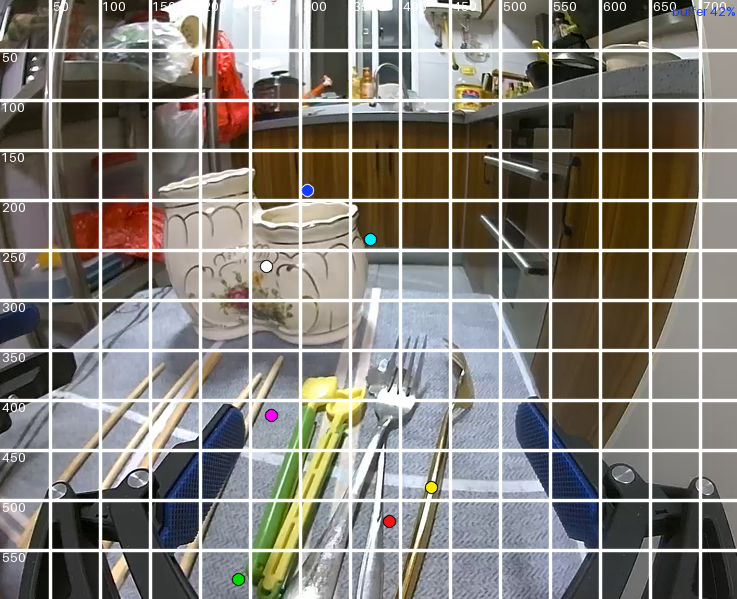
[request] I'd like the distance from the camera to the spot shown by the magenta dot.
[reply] approximately 20 centimeters
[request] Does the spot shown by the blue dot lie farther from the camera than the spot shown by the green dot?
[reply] yes
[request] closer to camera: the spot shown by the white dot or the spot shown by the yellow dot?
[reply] the spot shown by the yellow dot
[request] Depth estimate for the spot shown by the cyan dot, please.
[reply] approximately 174 centimeters
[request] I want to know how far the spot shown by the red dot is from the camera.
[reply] approximately 13 centimeters
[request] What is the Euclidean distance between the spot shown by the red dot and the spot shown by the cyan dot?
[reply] approximately 166 centimeters
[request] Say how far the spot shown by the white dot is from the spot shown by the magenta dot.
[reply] approximately 10 centimeters
